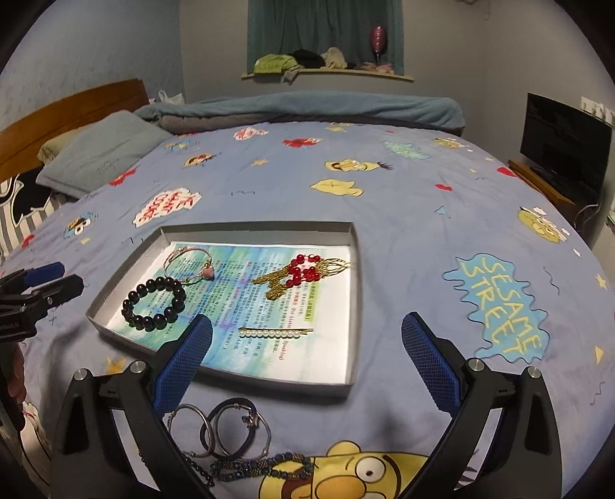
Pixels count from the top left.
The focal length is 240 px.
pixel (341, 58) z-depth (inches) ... 69
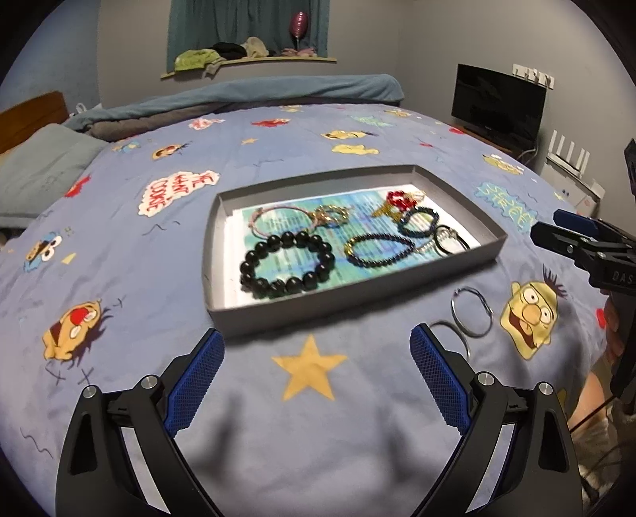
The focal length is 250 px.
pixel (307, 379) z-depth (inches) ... 6
